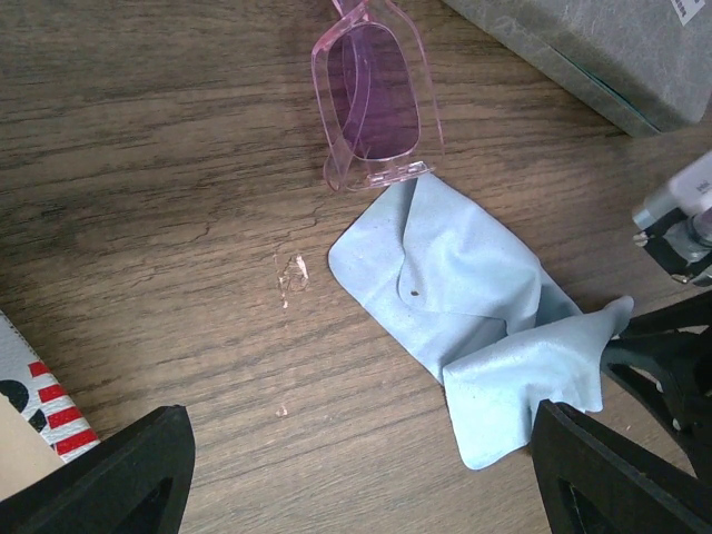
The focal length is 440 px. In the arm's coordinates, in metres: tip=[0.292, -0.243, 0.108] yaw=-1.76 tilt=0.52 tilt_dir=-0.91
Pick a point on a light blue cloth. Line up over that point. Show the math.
Light blue cloth: at (446, 278)
Spot straight below the gripper: (280, 341)
Error right in the picture ≈ 0.081 m
Error up in the picture ≈ 0.025 m
Picture right, in the arm's axes = (cos(yaw), sin(yaw)) = (cos(-1.76), sin(-1.76)) = (-0.188, -0.982)
Picture up, in the arm's axes = (-sin(yaw), cos(yaw)) = (0.982, -0.188)
Move = error right · picture right + error up · picture up = 0.081 · (-0.188, -0.982) + 0.025 · (0.982, -0.188) = (0.009, -0.084) m
Target = tip + move = (0.292, -0.243) + (0.009, -0.084) = (0.301, -0.327) m
Length of the move = √(0.009² + (-0.084)²) = 0.084 m
Already lined up (within 0.02 m)? 0.084 ≥ 0.02, so no
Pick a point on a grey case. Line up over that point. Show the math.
Grey case: at (626, 56)
Spot straight below the gripper: (280, 341)
Error right in the picture ≈ 0.157 m
Error up in the picture ≈ 0.129 m
Picture right, in the arm's axes = (cos(yaw), sin(yaw)) = (cos(-1.76), sin(-1.76)) = (-0.188, -0.982)
Picture up, in the arm's axes = (-sin(yaw), cos(yaw)) = (0.982, -0.188)
Move = error right · picture right + error up · picture up = 0.157 · (-0.188, -0.982) + 0.129 · (0.982, -0.188) = (0.097, -0.178) m
Target = tip + move = (0.292, -0.243) + (0.097, -0.178) = (0.389, -0.421) m
Length of the move = √(0.097² + (-0.178)²) = 0.203 m
Already lined up (within 0.02 m)? 0.203 ≥ 0.02, so no
